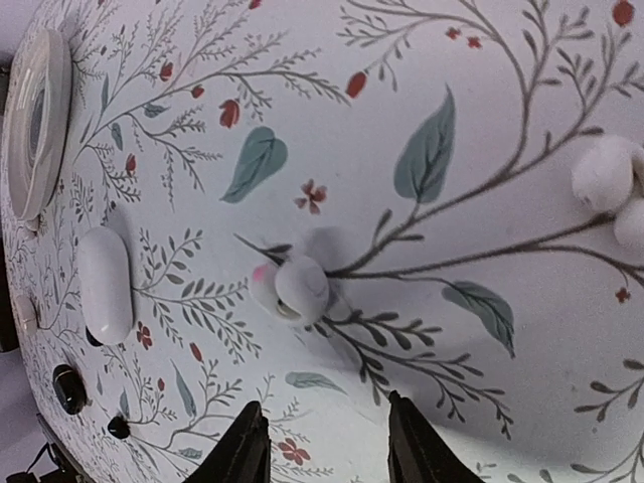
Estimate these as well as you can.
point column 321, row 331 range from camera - 11.0 centimetres
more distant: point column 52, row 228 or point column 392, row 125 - point column 52, row 228
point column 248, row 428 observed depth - 7.6 centimetres
